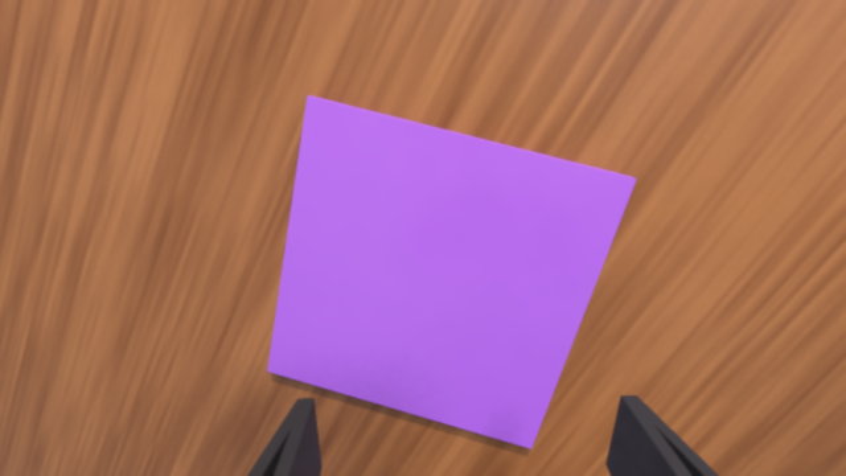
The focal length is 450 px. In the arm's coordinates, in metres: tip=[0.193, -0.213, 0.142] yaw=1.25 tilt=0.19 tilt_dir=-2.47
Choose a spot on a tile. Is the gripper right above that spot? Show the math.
Tile: pixel (438, 269)
Spot straight below the gripper: (474, 312)
Gap right in the picture ≈ -0.011 m
Gap up in the picture ≈ 0.013 m
Picture right, in the arm's axes = (cos(yaw), sin(yaw)) = (cos(1.25), sin(1.25)) = (0.315, 0.949)
Picture up, in the arm's axes = (-sin(yaw), cos(yaw)) = (-0.949, 0.315)
Move = gap right × picture right + gap up × picture up = -0.011 × (0.315, 0.949) + 0.013 × (-0.949, 0.315) = (-0.016, -0.006) m
Goal = tip + move = (0.193, -0.213) + (-0.016, -0.006) = (0.177, -0.219) m
Distance to move = √((-0.016)² + (-0.006)²) = 0.017 m
Lined up (within 0.02 m)? 0.017 < 0.02, so yes
